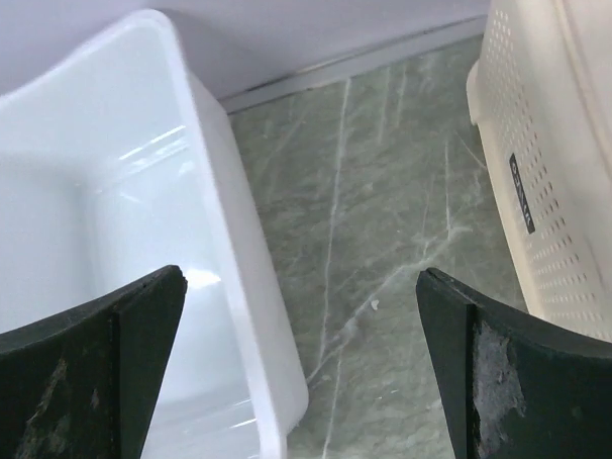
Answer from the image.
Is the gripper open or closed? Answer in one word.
Open
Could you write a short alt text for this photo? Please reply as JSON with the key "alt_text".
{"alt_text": "Two black gripper fingers above a dark marbled surface, with a white plastic tub on the left and a beige perforated object on the right"}
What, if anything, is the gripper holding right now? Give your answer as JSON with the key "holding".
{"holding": null}
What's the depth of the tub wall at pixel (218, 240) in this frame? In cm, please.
~29.4 cm
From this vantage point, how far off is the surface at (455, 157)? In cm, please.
~39.2 cm
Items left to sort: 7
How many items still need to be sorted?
There are 7 items left to sort.
